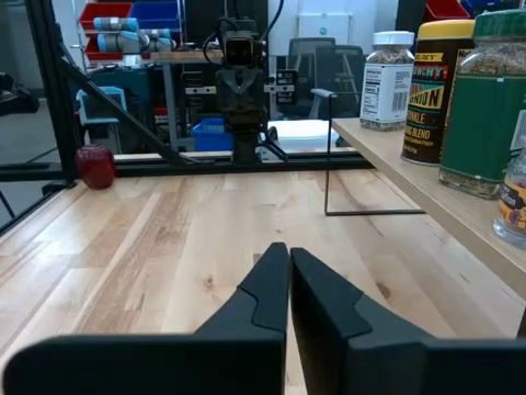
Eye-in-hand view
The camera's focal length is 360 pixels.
Input: Jaw opening for the red ball seen at x=94, y=159? (Unit: inches)
Output: My estimate is 2.6 inches.
Input: Please tell me the depth of the red ball seen at x=94, y=159 as seen from the camera. (Unit: inches)
Output: It's roughly 26.1 inches from the lens.
Input: Give an estimate of the distance between the red ball seen at x=94, y=159 and the green-lidded jar seen at x=509, y=75. (Unit: inches)
Output: 25.3 inches
